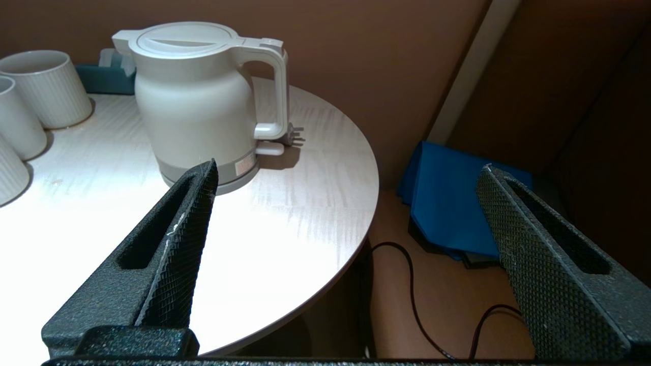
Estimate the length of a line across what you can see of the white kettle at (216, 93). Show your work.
Physical span ≈ 19.5 cm
Edge pixels: (190, 21), (248, 181)
Span in pixels = √((248 - 190)² + (181 - 21)²) = 170 px
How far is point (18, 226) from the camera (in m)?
0.360
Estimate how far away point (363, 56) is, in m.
0.680
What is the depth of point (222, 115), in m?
0.349
